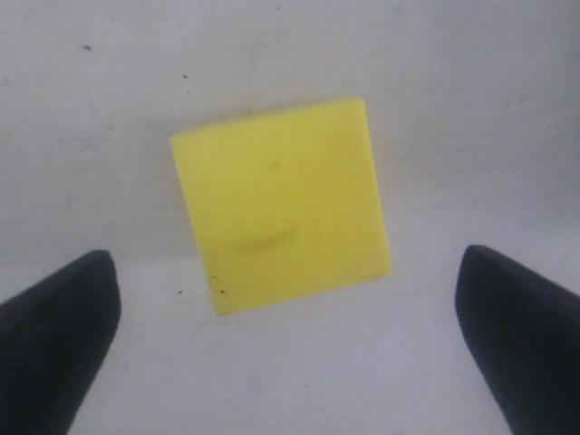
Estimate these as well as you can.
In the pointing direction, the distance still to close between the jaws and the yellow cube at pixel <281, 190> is 2.1 centimeters.
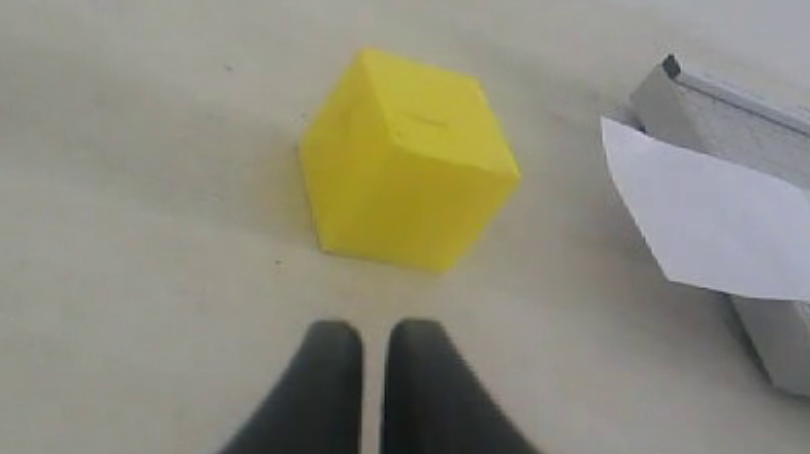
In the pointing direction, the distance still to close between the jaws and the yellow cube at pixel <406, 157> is 23.8 centimeters.
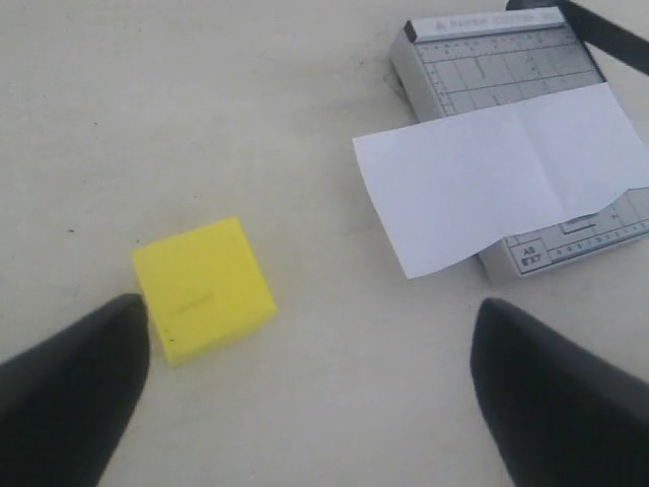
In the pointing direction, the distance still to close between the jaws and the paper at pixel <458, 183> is 24.5 centimeters.
